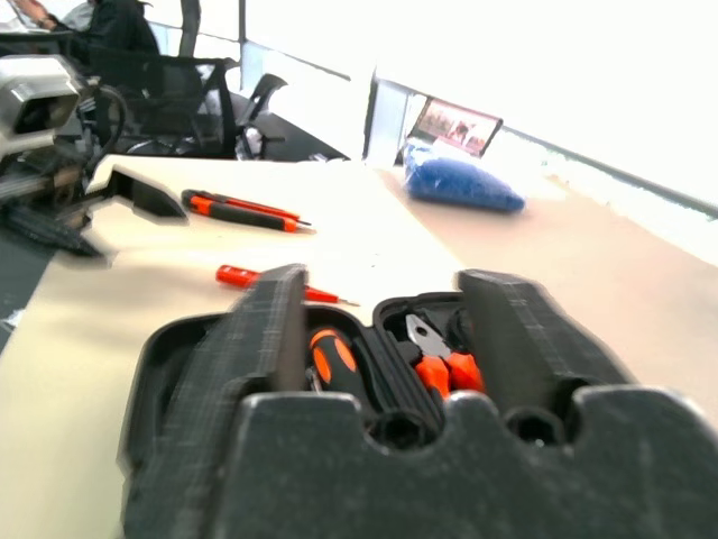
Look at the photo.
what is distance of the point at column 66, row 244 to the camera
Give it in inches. Approx. 11.7 in
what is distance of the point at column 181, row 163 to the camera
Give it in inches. Approx. 25.3 in
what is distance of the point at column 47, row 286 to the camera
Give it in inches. Approx. 13.6 in
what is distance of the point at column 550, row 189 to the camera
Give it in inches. Approx. 31.8 in
